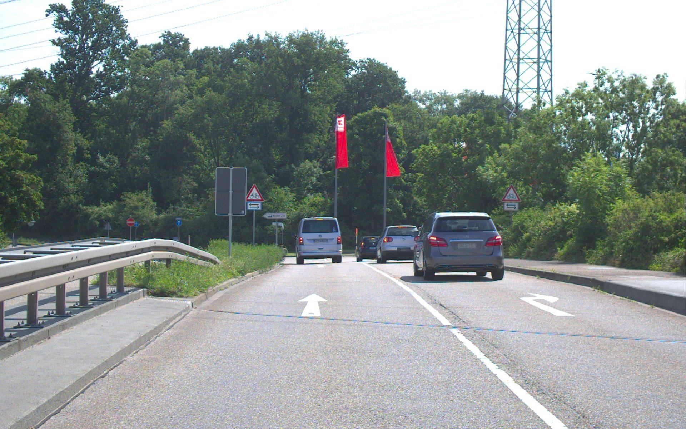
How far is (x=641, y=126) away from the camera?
186ft

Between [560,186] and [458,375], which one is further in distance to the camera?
[560,186]

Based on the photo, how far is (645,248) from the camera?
31.1m

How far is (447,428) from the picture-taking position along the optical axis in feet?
28.0

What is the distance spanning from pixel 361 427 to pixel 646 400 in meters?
2.62

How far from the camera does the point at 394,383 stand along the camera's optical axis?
10.7m

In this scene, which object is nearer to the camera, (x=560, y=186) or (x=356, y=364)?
(x=356, y=364)

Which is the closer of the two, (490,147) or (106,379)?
(106,379)

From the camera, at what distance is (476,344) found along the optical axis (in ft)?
45.2

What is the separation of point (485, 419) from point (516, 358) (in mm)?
3609

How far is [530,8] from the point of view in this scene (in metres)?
76.0

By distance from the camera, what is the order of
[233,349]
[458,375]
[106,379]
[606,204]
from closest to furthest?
[106,379], [458,375], [233,349], [606,204]

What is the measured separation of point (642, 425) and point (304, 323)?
8.03m

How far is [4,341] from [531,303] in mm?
11114

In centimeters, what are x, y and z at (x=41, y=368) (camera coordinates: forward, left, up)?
(1027, 251, -132)

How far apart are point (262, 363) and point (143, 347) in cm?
129

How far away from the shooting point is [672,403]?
9640 mm

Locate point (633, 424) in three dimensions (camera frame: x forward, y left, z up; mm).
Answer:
(8727, -2087, -1520)

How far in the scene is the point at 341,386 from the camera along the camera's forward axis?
10.5 meters

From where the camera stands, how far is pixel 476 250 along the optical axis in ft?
85.0

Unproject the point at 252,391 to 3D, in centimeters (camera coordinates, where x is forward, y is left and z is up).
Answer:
(1023, 73, -150)

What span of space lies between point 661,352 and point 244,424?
239 inches

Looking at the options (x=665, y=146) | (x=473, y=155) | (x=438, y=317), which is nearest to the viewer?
(x=438, y=317)
